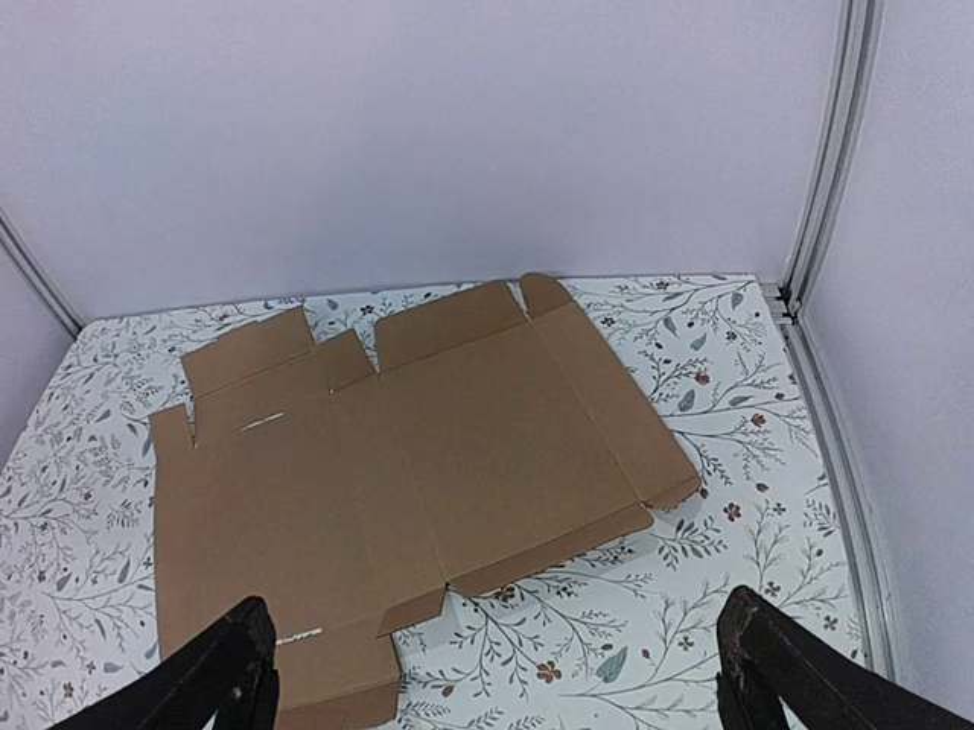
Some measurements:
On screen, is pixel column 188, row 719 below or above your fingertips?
In the image, pixel column 188, row 719 is below the fingertips.

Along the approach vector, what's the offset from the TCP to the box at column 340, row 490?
Roughly 32.3 centimetres ahead of the tips.

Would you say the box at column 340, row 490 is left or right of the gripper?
I'd say left.

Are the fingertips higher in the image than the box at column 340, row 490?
No.

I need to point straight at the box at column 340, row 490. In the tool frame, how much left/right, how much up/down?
The gripper should go 14.5 centimetres to the left and 22.7 centimetres down.

